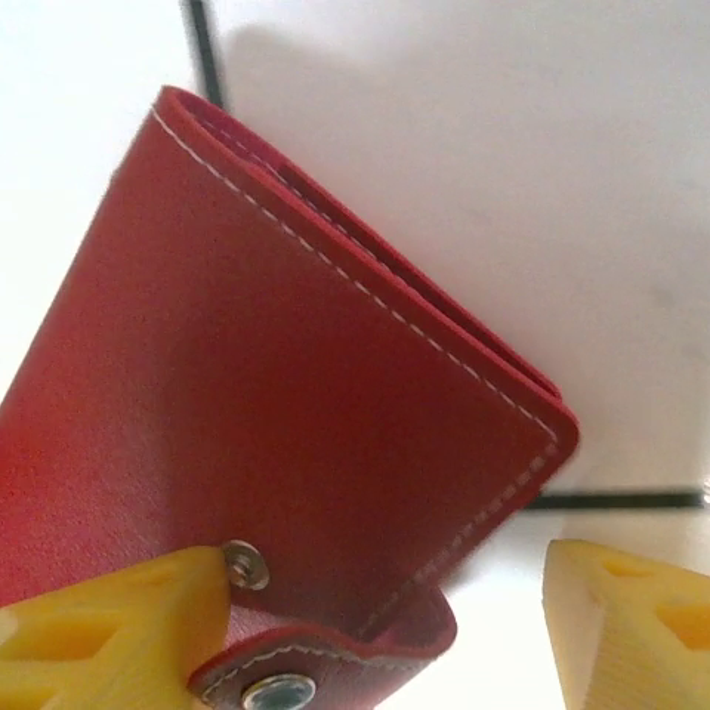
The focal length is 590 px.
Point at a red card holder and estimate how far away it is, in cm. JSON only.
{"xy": [246, 373], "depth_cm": 8.3}
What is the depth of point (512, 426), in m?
0.078
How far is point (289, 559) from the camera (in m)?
0.091
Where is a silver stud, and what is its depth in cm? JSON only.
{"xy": [246, 565], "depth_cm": 9.3}
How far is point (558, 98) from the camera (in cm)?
8.2
